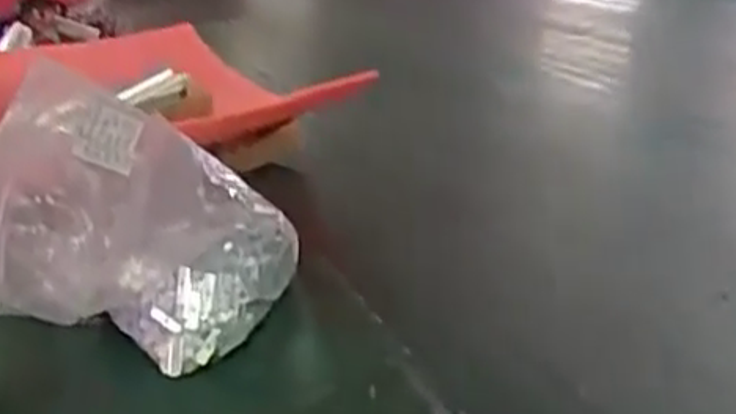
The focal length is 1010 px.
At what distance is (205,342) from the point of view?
24.47 inches

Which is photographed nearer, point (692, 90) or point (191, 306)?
point (191, 306)

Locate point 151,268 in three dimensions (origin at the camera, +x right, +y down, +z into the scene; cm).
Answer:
(-13.3, 3.8, 62.2)

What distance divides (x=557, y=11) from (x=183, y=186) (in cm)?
85.9

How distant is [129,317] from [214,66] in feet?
1.704

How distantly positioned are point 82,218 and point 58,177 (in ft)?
0.123

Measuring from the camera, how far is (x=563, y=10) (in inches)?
54.64

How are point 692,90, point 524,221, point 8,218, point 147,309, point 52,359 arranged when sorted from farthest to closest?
1. point 692,90
2. point 524,221
3. point 52,359
4. point 147,309
5. point 8,218

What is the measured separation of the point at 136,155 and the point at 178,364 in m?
0.144

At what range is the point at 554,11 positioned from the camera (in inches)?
54.68

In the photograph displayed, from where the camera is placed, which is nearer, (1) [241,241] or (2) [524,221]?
(1) [241,241]

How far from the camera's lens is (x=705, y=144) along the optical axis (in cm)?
89.4

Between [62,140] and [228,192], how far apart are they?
0.106 metres

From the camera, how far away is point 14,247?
572 mm

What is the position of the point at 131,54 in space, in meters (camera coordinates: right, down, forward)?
(-0.271, -0.174, 1.163)

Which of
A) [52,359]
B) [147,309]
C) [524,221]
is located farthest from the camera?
[524,221]

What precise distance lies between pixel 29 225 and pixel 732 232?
1.571ft

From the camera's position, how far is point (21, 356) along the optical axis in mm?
766

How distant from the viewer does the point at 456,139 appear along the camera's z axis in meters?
0.927

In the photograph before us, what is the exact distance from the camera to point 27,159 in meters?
0.602

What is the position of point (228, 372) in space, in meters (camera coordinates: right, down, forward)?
(-0.088, 0.104, 0.637)

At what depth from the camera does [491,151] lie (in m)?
0.887

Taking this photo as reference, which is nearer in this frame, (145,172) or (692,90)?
(145,172)
